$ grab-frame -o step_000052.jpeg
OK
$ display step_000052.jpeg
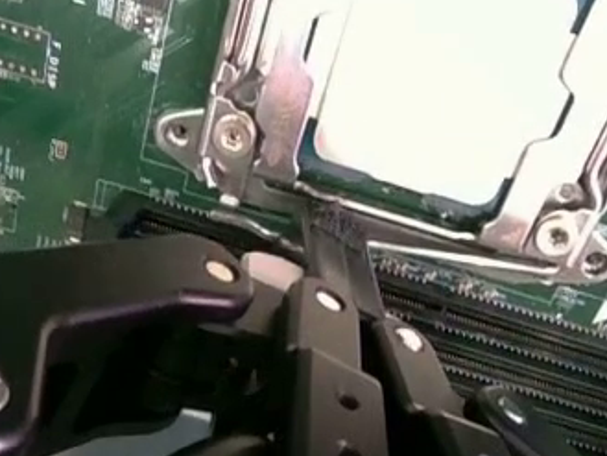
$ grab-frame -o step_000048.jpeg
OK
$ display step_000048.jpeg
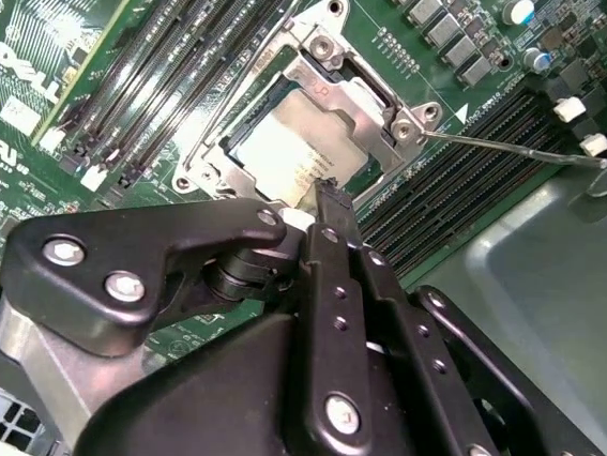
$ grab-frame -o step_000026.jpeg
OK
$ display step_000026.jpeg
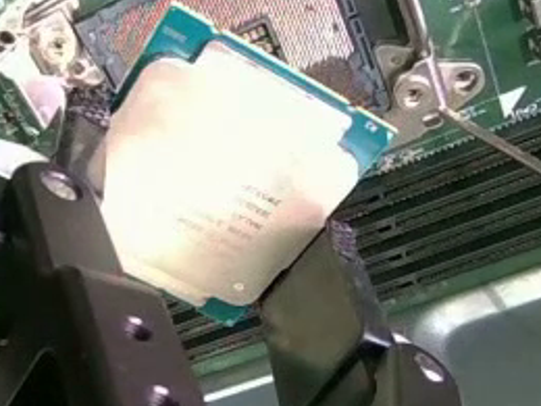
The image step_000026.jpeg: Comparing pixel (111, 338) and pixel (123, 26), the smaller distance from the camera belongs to pixel (111, 338).
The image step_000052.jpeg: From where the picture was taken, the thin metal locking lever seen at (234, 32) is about 143 mm away.
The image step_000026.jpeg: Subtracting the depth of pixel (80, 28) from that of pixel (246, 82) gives -42 mm.
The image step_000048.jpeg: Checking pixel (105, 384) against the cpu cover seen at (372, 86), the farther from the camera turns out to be the cpu cover seen at (372, 86).
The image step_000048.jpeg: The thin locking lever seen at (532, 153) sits 128 mm from the camera.
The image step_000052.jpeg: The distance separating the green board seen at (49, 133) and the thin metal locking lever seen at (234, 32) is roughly 49 mm.
